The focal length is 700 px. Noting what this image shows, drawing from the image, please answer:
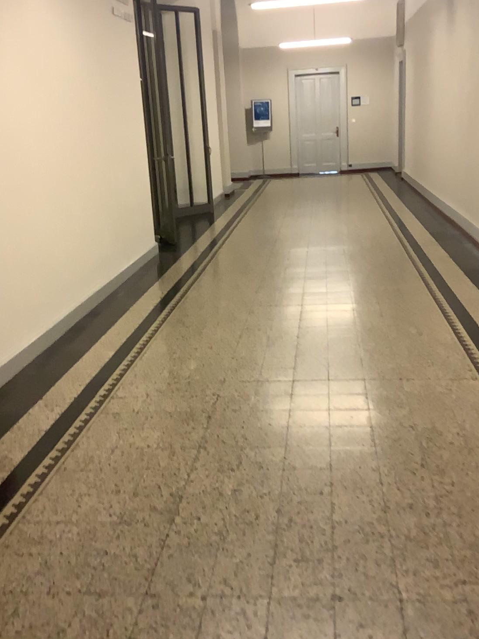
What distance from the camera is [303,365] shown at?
13.6 feet

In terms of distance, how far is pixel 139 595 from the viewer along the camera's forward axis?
227 centimetres

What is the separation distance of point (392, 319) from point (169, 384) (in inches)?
68.3

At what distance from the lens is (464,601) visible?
216cm

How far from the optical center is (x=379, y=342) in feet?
14.5

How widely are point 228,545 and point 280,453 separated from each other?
2.29 ft

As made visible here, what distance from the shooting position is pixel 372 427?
332 centimetres

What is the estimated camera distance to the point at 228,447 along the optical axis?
3.21 m

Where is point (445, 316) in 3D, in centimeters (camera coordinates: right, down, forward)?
(142, -3, 482)

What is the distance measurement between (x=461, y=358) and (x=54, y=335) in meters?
2.77

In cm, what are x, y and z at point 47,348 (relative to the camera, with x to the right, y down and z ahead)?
(-130, 20, 475)

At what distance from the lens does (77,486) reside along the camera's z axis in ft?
9.67

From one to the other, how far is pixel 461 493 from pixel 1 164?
10.6 ft

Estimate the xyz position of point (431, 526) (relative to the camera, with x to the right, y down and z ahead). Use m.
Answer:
(0.69, 0.74, 2.53)

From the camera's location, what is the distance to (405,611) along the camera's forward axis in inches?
84.3

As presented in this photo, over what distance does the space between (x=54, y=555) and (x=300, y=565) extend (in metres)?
0.86

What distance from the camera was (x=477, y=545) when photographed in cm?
241
